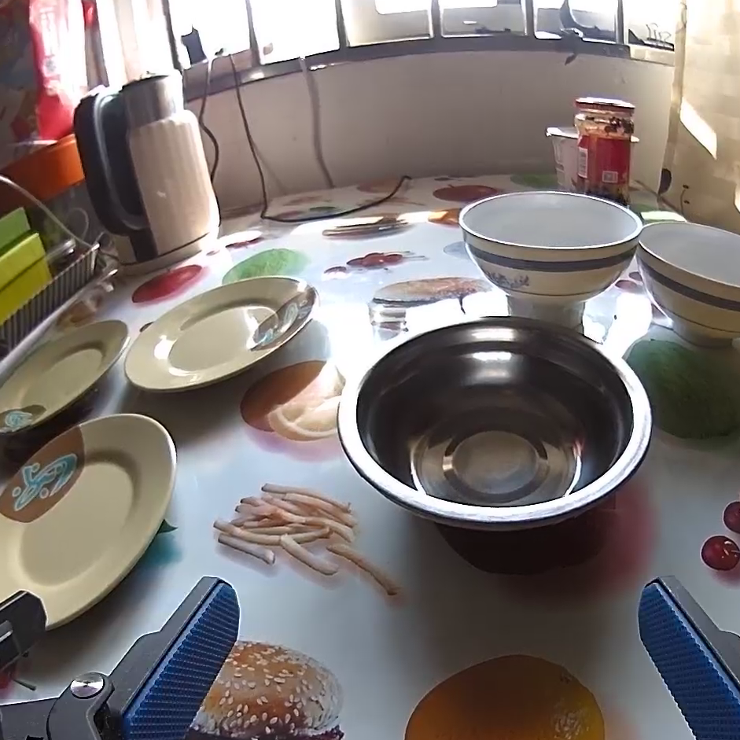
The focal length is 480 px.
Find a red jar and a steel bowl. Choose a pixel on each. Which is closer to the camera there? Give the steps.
Red jar: at (604, 147), depth ~ 41.0 cm
Steel bowl: at (494, 421), depth ~ 23.4 cm
Compare the depths: 23.4 < 41.0
Closer: steel bowl
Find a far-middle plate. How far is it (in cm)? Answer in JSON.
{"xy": [221, 332], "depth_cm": 32.0}
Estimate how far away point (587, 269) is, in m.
0.24
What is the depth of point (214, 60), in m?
0.52
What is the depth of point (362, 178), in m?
0.67
